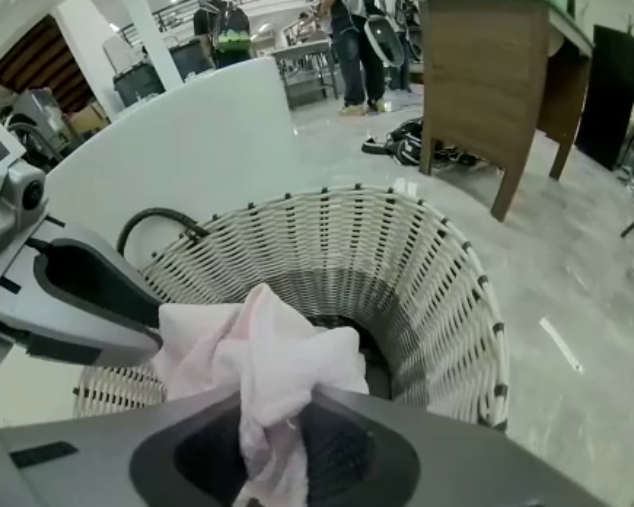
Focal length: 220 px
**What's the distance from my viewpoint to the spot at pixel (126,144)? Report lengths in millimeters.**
156 millimeters

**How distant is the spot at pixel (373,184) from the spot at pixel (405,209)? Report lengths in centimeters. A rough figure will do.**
81 centimeters

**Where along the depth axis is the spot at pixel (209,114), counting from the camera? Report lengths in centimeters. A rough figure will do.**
19 centimeters

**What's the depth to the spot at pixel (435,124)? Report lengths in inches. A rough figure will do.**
31 inches

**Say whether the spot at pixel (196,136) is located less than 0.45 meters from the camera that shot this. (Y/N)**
Y

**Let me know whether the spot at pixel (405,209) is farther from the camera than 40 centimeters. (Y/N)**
N

